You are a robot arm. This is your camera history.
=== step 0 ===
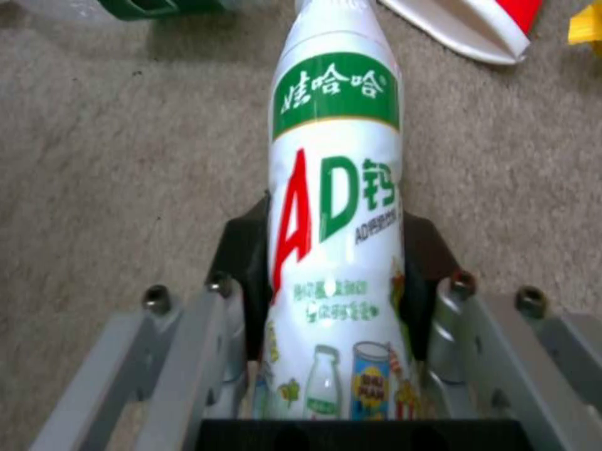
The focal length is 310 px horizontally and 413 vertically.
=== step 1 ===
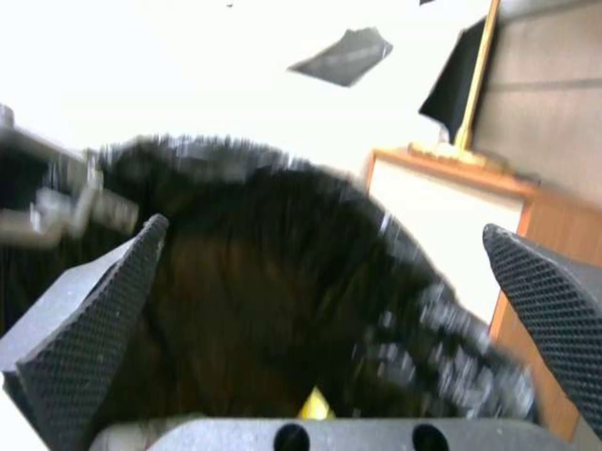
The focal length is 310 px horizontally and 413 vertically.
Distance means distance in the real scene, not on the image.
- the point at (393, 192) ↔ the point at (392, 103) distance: 8 inches
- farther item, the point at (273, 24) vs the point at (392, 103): the point at (392, 103)
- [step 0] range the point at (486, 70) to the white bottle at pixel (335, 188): 5 inches
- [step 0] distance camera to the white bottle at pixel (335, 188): 3 inches
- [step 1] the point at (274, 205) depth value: 8 inches
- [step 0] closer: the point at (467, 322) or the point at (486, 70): the point at (467, 322)
